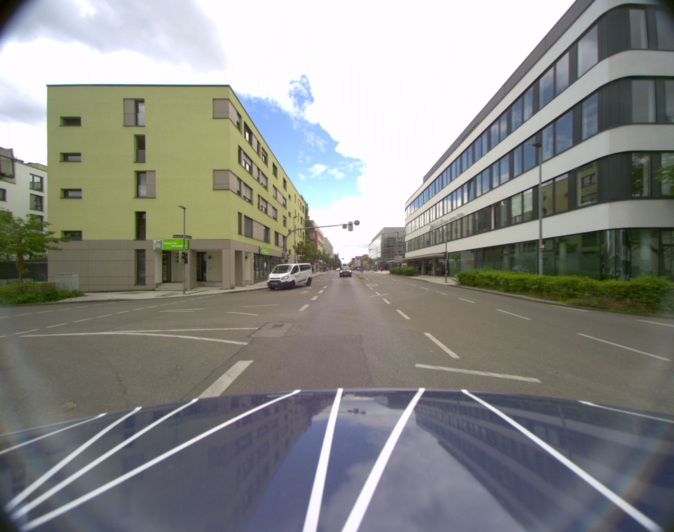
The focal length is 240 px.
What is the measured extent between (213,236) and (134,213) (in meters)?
6.50

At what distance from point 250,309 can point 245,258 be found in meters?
14.2

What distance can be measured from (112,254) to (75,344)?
707 inches

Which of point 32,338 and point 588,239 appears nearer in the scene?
point 32,338

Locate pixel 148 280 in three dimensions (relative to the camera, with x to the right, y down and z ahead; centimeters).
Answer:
(-1482, 117, 1934)

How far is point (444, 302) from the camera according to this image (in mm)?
10467

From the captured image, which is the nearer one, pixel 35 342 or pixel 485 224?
pixel 35 342

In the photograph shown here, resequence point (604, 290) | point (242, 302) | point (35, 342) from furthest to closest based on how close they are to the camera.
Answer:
point (242, 302) → point (604, 290) → point (35, 342)

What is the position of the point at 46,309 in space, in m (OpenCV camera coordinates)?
(-14.91, 2.23, 12.69)

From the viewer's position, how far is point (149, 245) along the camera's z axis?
1932cm

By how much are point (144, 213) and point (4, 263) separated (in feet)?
39.1

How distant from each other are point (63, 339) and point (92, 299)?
1185 centimetres

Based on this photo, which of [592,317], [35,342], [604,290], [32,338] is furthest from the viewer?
[604,290]

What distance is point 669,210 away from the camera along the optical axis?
37.4 feet

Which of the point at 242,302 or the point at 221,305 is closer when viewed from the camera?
the point at 221,305

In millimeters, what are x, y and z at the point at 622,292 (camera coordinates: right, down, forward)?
(10313, 951, 8524)

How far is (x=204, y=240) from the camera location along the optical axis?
65.6ft

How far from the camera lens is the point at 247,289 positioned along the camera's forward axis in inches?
765

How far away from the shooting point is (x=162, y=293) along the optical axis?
720 inches

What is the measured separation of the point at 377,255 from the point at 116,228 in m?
65.7

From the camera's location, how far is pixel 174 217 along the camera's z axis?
1931 cm

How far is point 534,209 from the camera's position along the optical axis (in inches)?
656

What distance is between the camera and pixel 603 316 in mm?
8168
